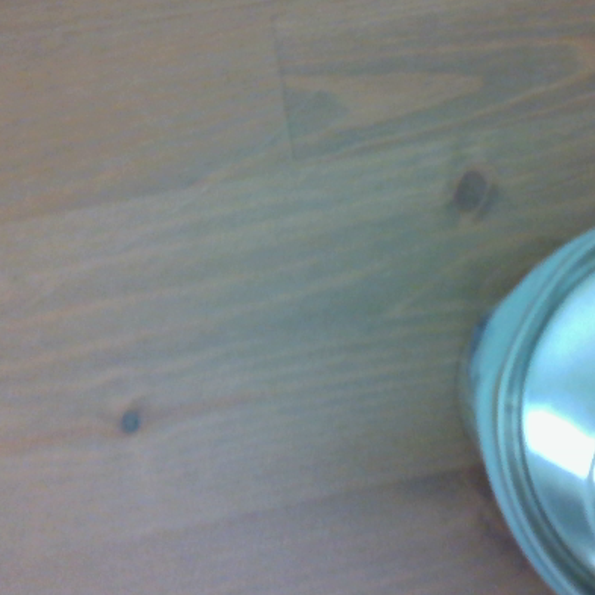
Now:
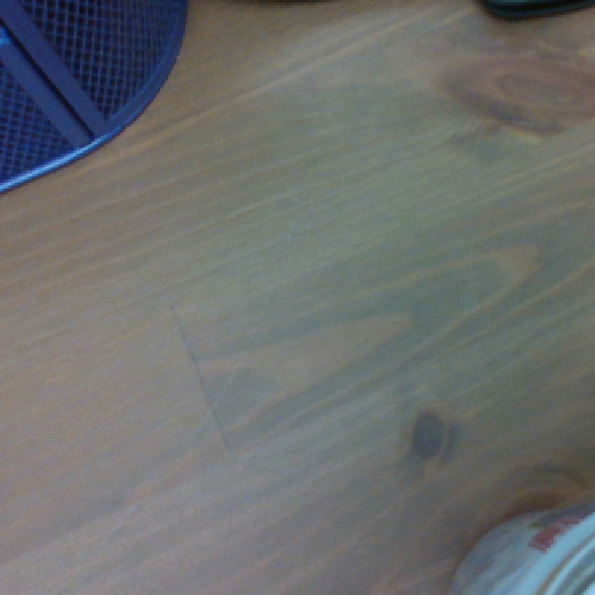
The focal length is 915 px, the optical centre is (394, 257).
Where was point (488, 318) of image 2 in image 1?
[552, 100]
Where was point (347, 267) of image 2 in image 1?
[436, 22]
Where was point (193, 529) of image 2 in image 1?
[251, 218]
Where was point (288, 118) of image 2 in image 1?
out of view
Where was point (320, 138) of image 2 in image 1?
out of view
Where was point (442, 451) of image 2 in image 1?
[480, 207]
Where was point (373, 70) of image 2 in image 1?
out of view
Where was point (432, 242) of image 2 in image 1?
[520, 18]
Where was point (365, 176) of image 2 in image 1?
out of view
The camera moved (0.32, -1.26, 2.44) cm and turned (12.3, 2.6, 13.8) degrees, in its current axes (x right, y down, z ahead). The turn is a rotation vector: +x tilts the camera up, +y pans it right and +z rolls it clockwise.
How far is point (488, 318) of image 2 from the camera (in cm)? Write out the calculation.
Same point in image 1: (552, 100)
Lens distortion: small
Without the rotation = (552, 100) rotated by (-12.3, -2.6, -13.8) degrees = (490, 269)
Disparity in y = 269 - 318 = -49 px
Pixels from centre = 269 - 257 = 12 px
Depth = (focal length × move down - pixels from centre × move ahead) / disparity = (915 × (-1.26) - 12 × 2.44) / (-49) = (-1152.9 - 29.28) / (-49) = -1182.18 / (-49) = 24.1 cm
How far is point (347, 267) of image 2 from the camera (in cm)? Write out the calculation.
Same point in image 1: (436, 22)
Lens distortion: small
Without the rotation = (436, 22) rotated by (-12.3, -2.6, -13.8) degrees = (362, 223)
Disparity in y = 223 - 267 = -44 px
Pixels from centre = 223 - 257 = -34 px
Depth = (focal length × move down - pixels from centre × move ahead) / disparity = (915 × (-1.26) - (-34) × 2.44) / (-44) = (-1152.9 - (-82.96)) / (-44) = -1069.94 / (-44) = 24.3 cm
